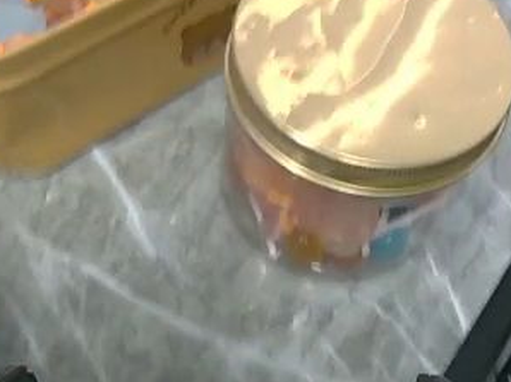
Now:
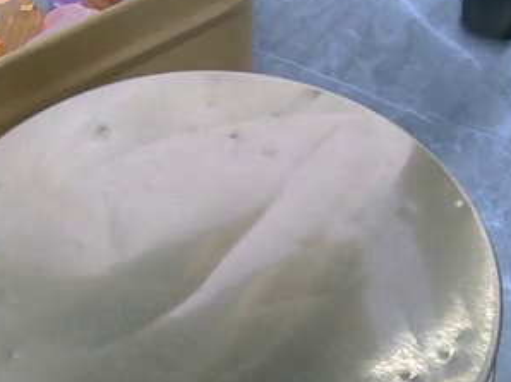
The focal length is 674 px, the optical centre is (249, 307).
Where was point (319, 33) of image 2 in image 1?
out of view
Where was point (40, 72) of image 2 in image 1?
out of view
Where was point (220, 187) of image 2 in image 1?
[400, 10]
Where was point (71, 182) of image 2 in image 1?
[325, 2]
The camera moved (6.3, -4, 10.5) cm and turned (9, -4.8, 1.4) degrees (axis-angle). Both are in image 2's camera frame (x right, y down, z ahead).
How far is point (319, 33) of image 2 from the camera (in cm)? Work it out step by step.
Same point in image 1: out of view, so can't triangulate
Estimated depth ~ 22.9 cm
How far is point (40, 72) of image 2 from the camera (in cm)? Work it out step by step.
Same point in image 1: out of view, so can't triangulate
Estimated depth ~ 13.6 cm
